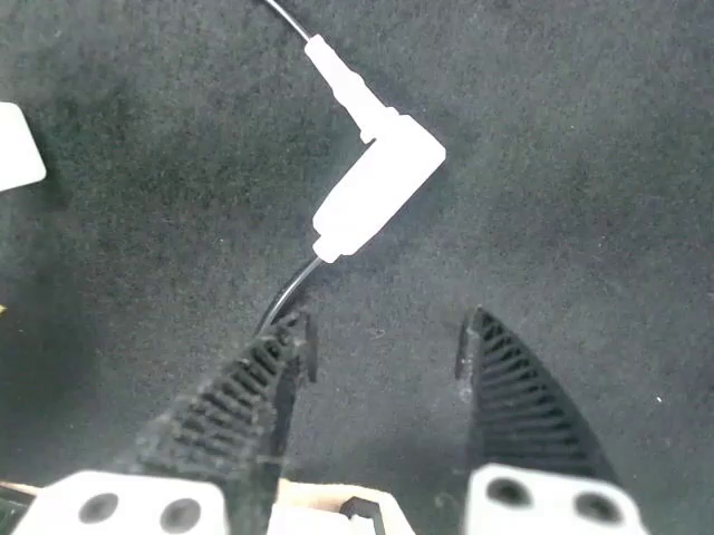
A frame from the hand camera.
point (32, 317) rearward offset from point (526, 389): 4.1 inches.
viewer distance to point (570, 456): 3.4 inches.
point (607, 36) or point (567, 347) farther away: Point (567, 347).
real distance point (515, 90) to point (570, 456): 5.4 inches.
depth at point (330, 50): 6.7 inches.
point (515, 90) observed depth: 7.2 inches.
